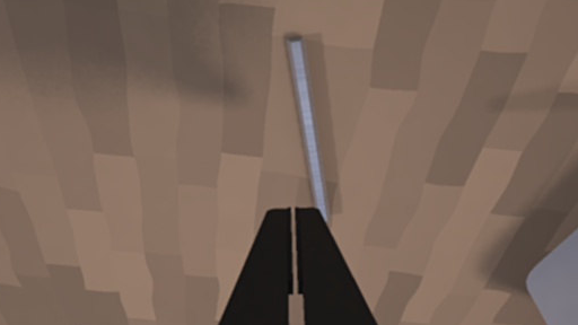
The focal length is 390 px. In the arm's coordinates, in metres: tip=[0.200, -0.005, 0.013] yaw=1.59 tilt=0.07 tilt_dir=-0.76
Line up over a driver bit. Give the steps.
Driver bit: pixel (308, 122)
Going straight down, the gripper lands at: (296, 123)
Gap right in the image: about 0.005 m
Gap up in the image: about 0.003 m
Image right, in the arm's axes = (cos(yaw), sin(yaw)) = (cos(1.59), sin(1.59)) = (-0.019, 1.000)
Image up, in the arm's axes = (-sin(yaw), cos(yaw)) = (-1.000, -0.019)
Move = gap right * image right + gap up * image up = 0.005 * (-0.019, 1.000) + 0.003 * (-1.000, -0.019) = (-0.003, 0.005) m
Goal = tip + move = (0.200, -0.005) + (-0.003, 0.005) = (0.197, 0.000) m
Length of the move = sqrt((-0.003)^2 + 0.005^2) = 0.006 m
Lined up before moving (within 0.02 m)? 0.006 < 0.02, so yes
